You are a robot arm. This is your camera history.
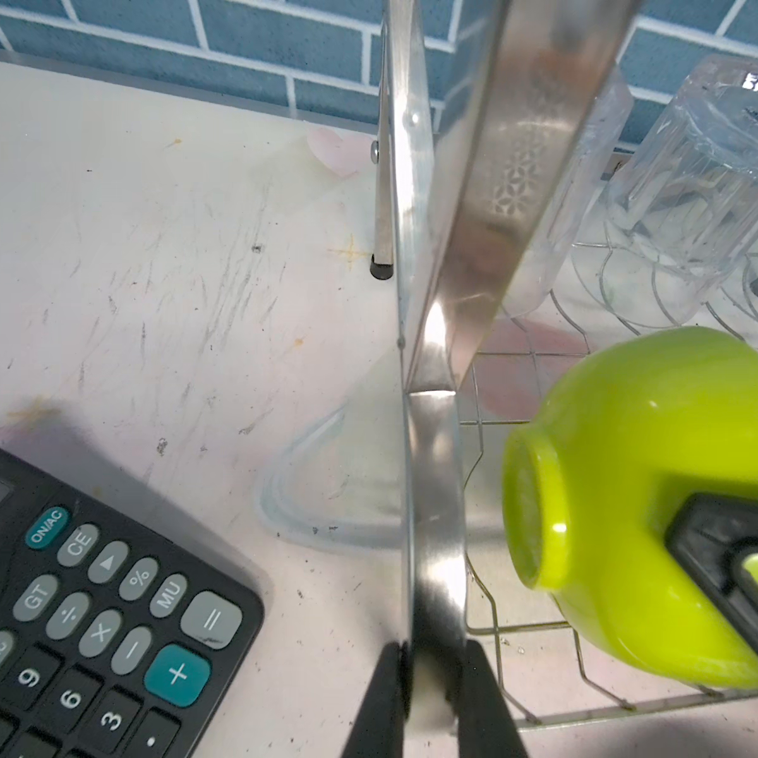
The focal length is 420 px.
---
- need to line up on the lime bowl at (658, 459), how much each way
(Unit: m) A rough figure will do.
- The planar move that aligns the end effector with the lime bowl at (658, 459) is 0.05 m to the right and 0.04 m up.
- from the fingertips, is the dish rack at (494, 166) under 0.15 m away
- yes
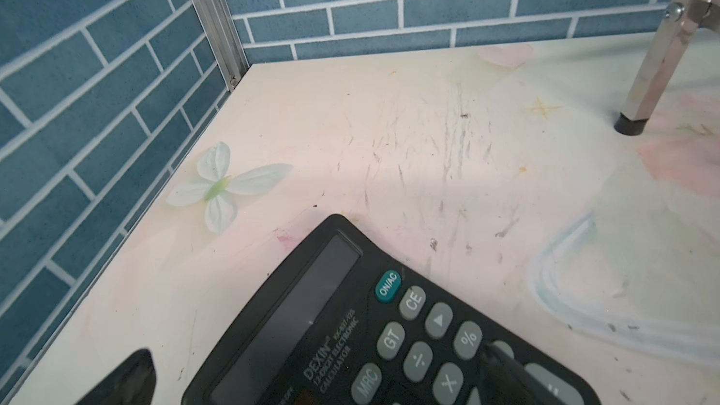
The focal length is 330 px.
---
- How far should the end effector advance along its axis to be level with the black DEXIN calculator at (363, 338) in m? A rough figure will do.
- The along-axis distance from the fingertips to the black DEXIN calculator at (363, 338) works out to 0.05 m.
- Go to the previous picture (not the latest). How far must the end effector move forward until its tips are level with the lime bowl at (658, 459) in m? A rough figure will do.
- The gripper's remaining advance to be level with the lime bowl at (658, 459) is 0.02 m.
